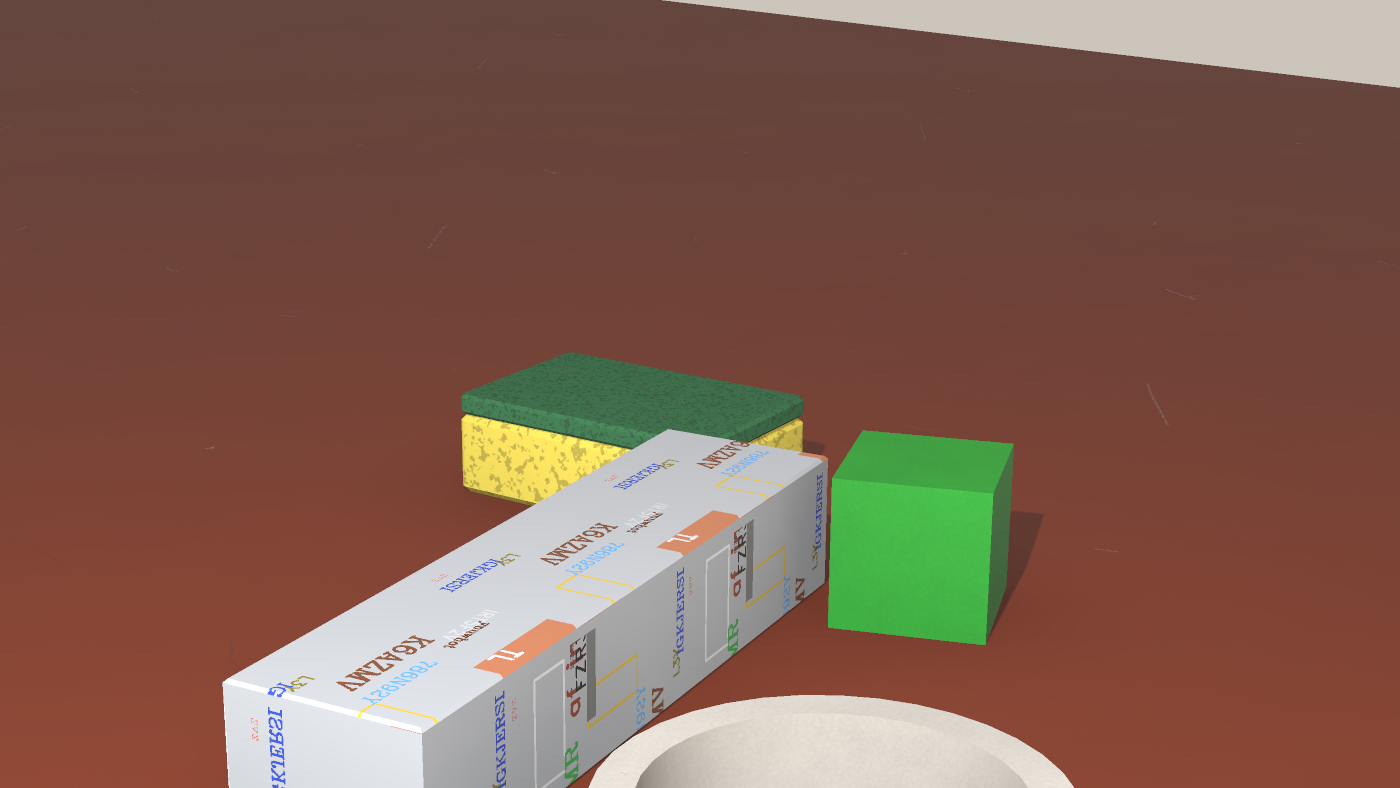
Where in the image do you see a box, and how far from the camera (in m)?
[542,629], 0.457 m

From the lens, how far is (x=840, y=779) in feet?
1.484

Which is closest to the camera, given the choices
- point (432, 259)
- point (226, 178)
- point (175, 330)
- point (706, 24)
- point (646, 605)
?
point (646, 605)

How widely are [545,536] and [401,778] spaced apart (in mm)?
103

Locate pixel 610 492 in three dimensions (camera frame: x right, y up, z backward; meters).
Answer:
(-0.022, -0.024, -0.539)

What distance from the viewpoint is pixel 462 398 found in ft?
2.090

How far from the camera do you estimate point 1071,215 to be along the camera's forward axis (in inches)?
40.11

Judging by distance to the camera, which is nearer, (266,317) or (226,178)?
(266,317)

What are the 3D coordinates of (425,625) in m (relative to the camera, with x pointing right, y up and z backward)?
(-0.058, -0.049, -0.459)

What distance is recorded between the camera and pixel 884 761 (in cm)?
44.9

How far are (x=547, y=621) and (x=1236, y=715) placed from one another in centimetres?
16.4

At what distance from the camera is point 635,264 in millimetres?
919

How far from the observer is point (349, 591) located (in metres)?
0.572

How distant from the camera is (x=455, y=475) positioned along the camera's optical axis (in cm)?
66.0

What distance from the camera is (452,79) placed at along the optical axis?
1390 millimetres

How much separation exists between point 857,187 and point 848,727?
0.652 m

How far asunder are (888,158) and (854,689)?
2.181 feet

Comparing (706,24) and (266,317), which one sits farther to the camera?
(706,24)
